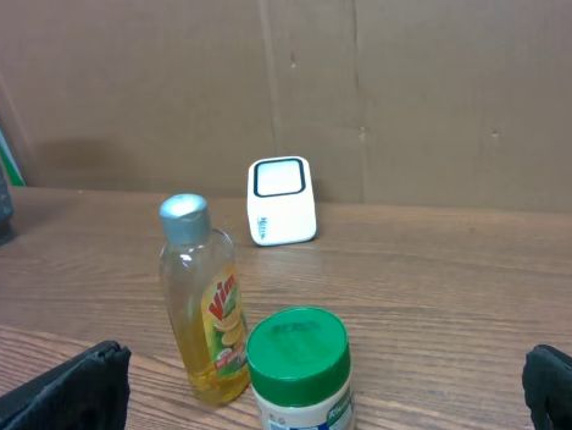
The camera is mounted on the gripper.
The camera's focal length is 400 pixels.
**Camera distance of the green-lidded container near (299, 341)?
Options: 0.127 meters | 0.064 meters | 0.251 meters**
0.251 meters

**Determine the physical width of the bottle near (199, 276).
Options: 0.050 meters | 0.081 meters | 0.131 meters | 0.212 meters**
0.050 meters

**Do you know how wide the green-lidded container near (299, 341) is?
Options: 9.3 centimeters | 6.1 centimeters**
6.1 centimeters

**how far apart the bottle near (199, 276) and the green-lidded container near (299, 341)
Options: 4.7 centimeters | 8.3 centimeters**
8.3 centimeters

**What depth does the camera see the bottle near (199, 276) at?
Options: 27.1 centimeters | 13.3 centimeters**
27.1 centimeters

